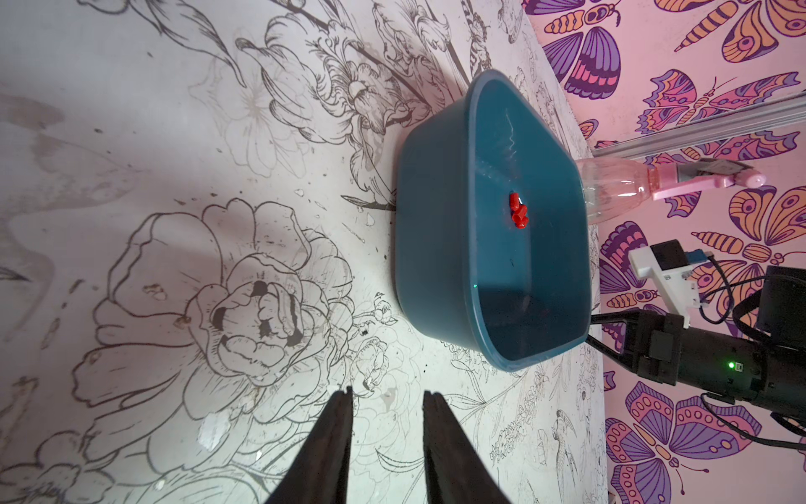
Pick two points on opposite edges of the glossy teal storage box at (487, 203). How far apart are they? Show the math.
Physical span ≈ 14.5 cm
Opposite edges: (480, 74), (497, 367)
Apparent span = √((497 − 480)² + (367 − 74)²) = 293 px
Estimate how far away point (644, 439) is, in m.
0.571
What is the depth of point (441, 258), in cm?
14.6
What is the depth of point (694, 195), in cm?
59.8
